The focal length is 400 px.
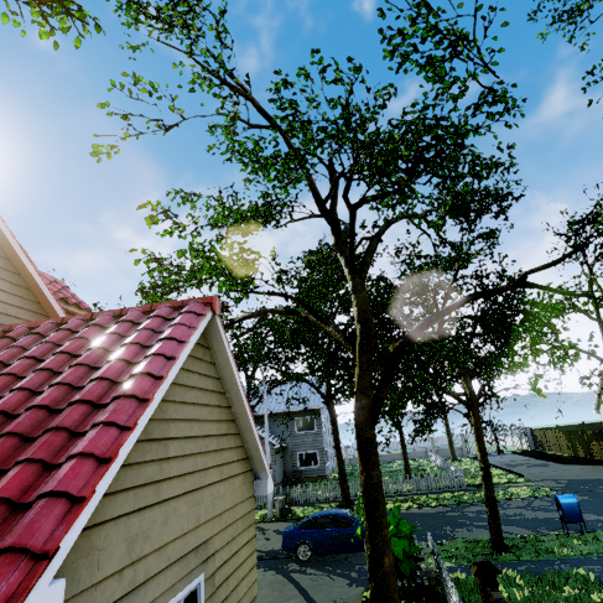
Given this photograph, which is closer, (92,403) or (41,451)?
(41,451)

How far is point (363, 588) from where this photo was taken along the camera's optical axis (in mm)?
11974

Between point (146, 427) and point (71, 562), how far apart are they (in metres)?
1.60

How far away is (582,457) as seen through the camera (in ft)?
110

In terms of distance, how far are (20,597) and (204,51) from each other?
7.46 metres

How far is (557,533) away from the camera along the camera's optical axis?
14804 millimetres

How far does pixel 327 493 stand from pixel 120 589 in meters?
26.9

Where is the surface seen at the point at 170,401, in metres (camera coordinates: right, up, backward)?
(-1.86, -1.41, -5.95)

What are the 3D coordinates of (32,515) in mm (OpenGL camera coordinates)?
(-2187, -1736, -3533)

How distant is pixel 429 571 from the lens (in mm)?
11781

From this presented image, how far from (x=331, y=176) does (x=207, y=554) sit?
863 centimetres

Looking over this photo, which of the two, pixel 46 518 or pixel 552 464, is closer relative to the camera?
pixel 46 518

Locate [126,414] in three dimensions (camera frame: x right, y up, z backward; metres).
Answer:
(-1.90, -1.22, -4.59)

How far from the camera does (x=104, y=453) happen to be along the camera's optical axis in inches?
163

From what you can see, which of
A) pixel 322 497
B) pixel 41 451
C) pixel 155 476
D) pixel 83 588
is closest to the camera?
pixel 83 588

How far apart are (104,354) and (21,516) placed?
2636mm

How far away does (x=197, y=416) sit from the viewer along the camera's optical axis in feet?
22.1

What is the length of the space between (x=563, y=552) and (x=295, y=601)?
8.49 m

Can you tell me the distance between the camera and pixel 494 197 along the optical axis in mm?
13002

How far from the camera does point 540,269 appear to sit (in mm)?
8155

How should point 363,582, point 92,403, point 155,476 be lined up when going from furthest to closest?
point 363,582
point 155,476
point 92,403

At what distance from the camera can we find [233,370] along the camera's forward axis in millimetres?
7795
